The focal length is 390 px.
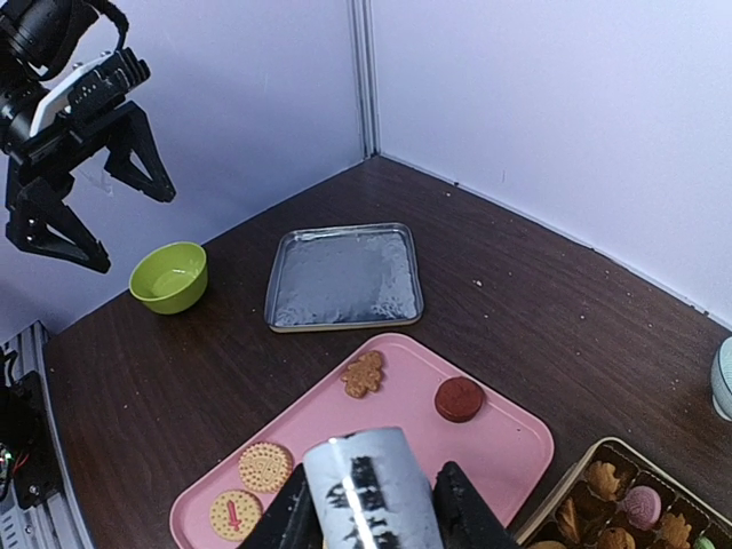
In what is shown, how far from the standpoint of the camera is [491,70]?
0.516 m

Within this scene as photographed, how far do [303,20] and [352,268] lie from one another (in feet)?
1.444

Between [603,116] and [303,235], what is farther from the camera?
[303,235]

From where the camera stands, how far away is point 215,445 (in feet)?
1.090

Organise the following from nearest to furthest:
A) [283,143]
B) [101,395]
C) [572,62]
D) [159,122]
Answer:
[101,395]
[572,62]
[159,122]
[283,143]

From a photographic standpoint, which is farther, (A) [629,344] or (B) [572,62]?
(B) [572,62]

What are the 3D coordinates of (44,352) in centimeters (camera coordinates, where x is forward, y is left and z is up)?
(41.9, 48.0, -11.8)

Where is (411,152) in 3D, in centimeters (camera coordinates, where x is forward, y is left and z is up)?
(73.8, -7.8, 23.4)

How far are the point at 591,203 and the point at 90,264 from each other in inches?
23.54

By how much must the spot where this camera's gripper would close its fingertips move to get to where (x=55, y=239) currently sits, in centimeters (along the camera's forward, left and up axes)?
(11.6, 22.3, 7.7)

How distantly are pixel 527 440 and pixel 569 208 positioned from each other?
0.373 metres

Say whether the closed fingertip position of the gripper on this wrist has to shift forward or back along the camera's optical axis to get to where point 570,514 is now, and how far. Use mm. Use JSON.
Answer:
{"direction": "forward", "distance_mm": 134}

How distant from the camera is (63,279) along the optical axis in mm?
463

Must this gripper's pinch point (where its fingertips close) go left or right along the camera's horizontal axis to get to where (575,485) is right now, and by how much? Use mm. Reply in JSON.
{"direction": "right", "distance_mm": 153}

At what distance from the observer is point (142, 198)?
0.516 meters

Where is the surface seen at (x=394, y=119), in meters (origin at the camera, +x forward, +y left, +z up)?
(0.722, -0.044, 0.299)

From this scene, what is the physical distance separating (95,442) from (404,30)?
75.7cm

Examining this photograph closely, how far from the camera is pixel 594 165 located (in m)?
0.472

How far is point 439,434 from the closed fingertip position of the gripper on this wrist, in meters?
0.262

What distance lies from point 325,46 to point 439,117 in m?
0.246

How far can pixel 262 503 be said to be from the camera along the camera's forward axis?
11.36 inches

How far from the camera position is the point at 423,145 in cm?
70.4

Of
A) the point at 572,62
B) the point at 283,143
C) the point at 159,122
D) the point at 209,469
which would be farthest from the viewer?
the point at 283,143

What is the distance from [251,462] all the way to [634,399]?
38.7 centimetres

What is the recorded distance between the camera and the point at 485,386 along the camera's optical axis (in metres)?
0.352

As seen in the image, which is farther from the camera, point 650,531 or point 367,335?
point 367,335

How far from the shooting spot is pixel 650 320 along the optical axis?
1.321 feet
